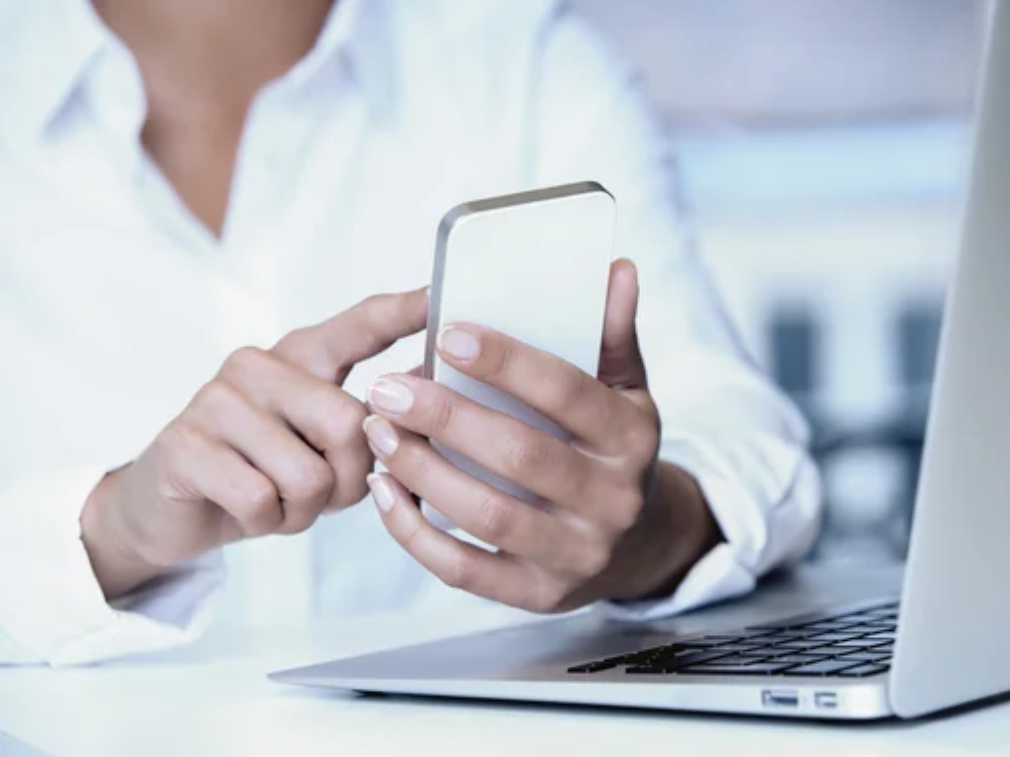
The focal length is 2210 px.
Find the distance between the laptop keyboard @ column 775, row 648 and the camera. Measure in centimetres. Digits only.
74.4
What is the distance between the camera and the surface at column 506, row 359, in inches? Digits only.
28.8
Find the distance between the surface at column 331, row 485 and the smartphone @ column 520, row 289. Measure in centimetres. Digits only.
11.0
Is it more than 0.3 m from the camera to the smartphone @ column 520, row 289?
Yep
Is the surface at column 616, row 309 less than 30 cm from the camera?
Nope
